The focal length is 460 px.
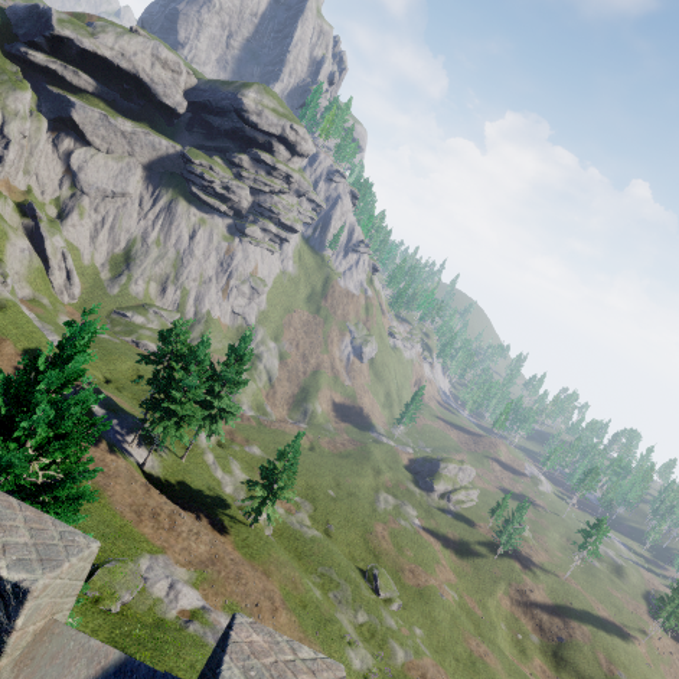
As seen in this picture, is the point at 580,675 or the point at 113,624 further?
the point at 580,675

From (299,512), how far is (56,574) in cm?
5520

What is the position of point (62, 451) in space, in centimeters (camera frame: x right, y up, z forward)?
(-797, -322, 1368)

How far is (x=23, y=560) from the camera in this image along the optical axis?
4.07m

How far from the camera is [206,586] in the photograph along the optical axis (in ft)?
109

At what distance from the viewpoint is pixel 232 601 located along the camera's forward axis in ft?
109

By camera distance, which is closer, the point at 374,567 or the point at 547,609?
the point at 374,567

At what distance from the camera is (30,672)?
13.7ft

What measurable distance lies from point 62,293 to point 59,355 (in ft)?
200

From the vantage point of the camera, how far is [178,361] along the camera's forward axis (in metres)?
39.5

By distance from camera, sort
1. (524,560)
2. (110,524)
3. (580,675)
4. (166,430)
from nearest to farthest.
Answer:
(110,524), (166,430), (580,675), (524,560)

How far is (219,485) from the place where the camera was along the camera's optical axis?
49.3 meters

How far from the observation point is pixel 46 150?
68542 millimetres

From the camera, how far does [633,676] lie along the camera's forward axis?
60.0 metres

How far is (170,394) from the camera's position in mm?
37748

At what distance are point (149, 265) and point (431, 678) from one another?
67.1m

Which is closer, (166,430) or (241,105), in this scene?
(166,430)

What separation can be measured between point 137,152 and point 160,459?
54583 millimetres

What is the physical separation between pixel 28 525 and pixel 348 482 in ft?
223

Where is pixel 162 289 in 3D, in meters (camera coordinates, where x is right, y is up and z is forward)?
(-29.40, 8.51, 77.54)

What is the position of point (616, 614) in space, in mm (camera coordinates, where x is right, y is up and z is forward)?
(43268, -42848, 71984)

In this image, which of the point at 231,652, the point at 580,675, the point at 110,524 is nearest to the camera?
the point at 231,652

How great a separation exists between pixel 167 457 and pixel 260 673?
1747 inches
